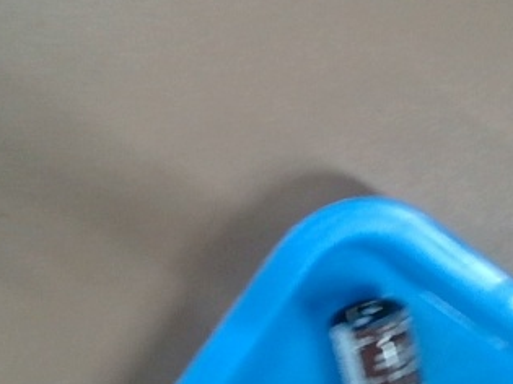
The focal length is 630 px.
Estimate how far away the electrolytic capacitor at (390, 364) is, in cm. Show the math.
Actual size ~ 2.9 cm
Endpoints: (342, 377), (417, 357)
Size in the image = sqrt((417 - 342)**2 + (377 - 357)**2) = 78 px
Distance = focal length * actual size / size in the image = 630 * 2.9 / 78 = 23.4 cm
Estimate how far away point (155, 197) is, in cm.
23.7
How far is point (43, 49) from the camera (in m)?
0.223
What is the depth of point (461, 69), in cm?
23.9
